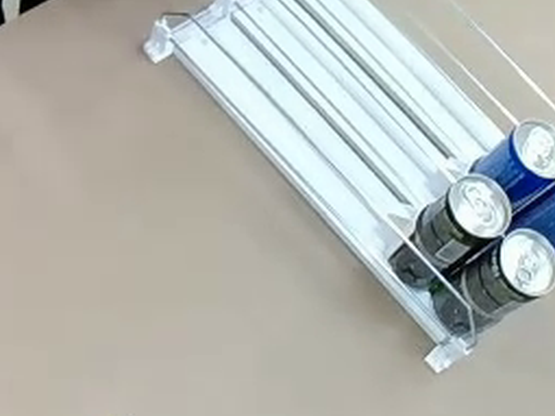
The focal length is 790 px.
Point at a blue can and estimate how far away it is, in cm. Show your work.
Pixel: (525, 162)
Edge pixels: (506, 140), (547, 188)
Size in pixels = √((547 - 506)² + (188 - 140)²) = 63 px
Physical size ≈ 4.8 cm
Depth = focal length · physical size / size in pixels = 790 · 4.8 / 63 = 60.2 cm
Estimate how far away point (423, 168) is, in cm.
71.1
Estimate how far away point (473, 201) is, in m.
0.567
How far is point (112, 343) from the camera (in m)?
0.570
